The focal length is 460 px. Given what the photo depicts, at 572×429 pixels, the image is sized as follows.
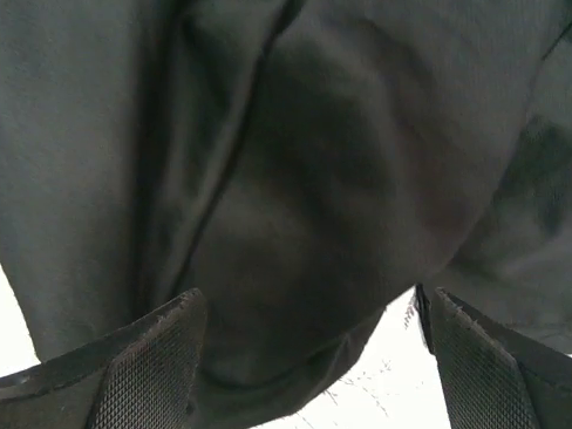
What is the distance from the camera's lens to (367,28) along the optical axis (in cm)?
16.7

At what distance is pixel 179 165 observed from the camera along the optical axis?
179 millimetres

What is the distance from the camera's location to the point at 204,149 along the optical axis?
17.9 cm

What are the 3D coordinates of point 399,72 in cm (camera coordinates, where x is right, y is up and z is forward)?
(4.2, 5.2, 17.0)

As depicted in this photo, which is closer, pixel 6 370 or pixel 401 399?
pixel 401 399

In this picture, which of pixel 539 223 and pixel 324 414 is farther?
pixel 324 414

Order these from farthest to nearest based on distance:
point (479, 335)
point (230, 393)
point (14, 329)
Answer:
point (14, 329), point (230, 393), point (479, 335)

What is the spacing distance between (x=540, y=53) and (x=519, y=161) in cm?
4.0

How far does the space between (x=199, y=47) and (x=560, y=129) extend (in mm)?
138

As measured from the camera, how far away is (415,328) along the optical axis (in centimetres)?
20.7

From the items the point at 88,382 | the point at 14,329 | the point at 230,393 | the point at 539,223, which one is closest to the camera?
the point at 88,382

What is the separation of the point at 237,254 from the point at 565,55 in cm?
14.8

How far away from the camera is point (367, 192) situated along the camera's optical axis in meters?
0.178

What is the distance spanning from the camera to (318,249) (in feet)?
0.612

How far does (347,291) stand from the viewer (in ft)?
0.621

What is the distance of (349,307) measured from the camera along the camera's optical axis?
191mm

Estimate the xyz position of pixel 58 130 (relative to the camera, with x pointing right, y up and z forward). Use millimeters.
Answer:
(-71, 26, 150)

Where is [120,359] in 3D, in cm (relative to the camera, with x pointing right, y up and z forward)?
(-3.2, -2.8, 9.0)

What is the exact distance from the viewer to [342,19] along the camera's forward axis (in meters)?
0.166

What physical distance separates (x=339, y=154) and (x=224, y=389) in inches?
4.52

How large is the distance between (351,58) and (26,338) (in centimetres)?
22.0

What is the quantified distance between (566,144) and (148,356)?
163 mm

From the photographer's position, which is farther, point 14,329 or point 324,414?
point 14,329
